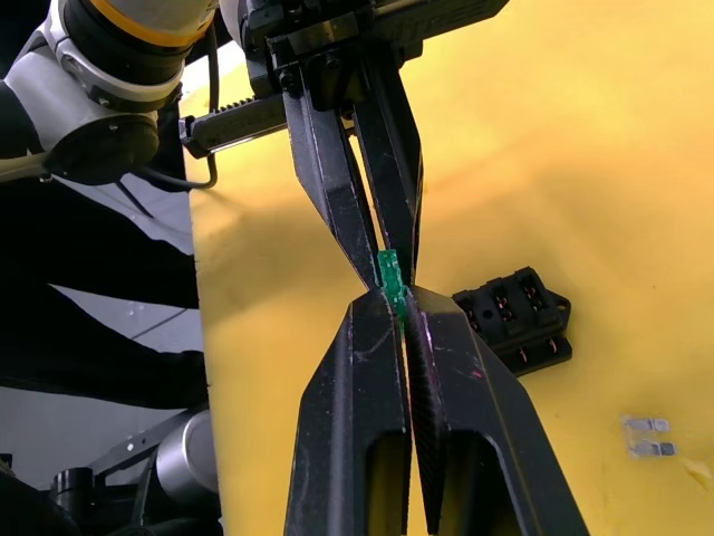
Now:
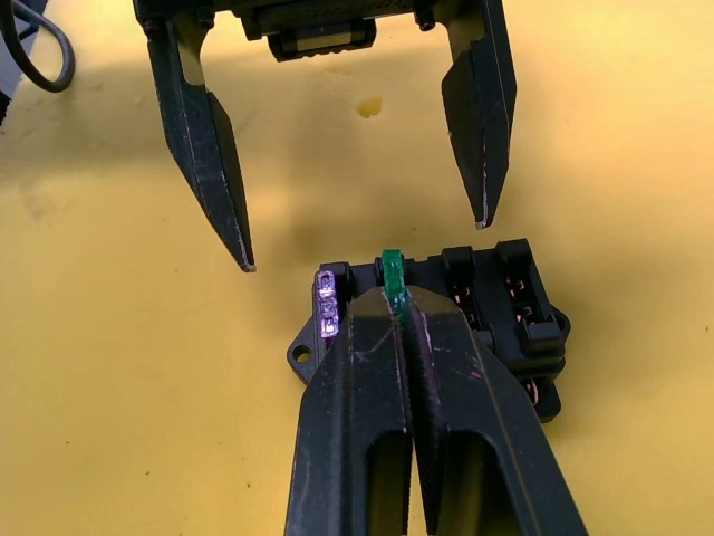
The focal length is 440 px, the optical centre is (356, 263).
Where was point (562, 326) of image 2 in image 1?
[566, 305]
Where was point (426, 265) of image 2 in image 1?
[480, 292]
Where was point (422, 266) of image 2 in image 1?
[477, 291]
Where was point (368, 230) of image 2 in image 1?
[442, 273]
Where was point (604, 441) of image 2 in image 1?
[601, 364]
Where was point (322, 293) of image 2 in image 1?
hidden
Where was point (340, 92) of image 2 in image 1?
hidden
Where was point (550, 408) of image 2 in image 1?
[566, 352]
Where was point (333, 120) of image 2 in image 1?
hidden
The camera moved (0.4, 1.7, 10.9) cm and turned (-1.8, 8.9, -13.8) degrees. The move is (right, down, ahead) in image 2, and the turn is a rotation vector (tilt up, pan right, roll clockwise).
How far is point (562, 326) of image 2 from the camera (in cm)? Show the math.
Same point in image 1: (566, 305)
Lens distortion: small
With the camera's turn undone = (566, 305) rotated by (1.8, -8.9, 13.8) degrees = (474, 327)
Parallax in x = 474 - 562 = -88 px
Pixels from centre = 474 - 356 = 118 px
Depth = (focal length · move right - pixels from centre · move ahead) / parallax = (440 · 0.4 - 118 · 10.9) / (-88) = (176 - 1286.2) / (-88) = -1110.2 / (-88) = 12.6 cm
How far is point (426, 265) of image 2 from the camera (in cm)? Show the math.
Same point in image 1: (480, 292)
Lens distortion: small
With the camera's turn undone = (480, 292) rotated by (1.8, -8.9, 13.8) degrees = (401, 297)
Parallax in y = 297 - 265 = 32 px
Pixels from centre = 297 - 263 = 34 px
Depth = (focal length · move down - pixels from centre · move ahead) / parallax = (440 · 1.7 - 34 · 10.9) / 32 = (748 - 370.6) / 32 = 377.4 / 32 = 11.8 cm
